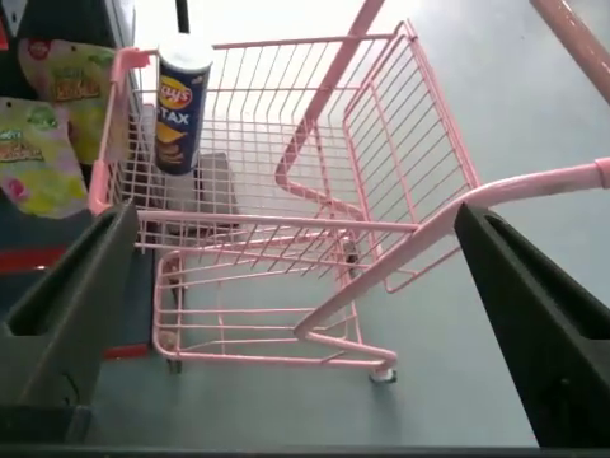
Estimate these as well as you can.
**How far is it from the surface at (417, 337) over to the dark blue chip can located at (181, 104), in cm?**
About 101.6 centimetres, straight-line.

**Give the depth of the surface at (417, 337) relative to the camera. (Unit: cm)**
Roughly 127.6 centimetres.

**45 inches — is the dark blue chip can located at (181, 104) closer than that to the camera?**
yep

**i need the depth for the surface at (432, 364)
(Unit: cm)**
I'd estimate 124.5 centimetres.

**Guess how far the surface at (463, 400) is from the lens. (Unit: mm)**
I'd estimate 1211 millimetres.

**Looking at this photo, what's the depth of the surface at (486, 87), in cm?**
Somewhere near 199.8 centimetres.

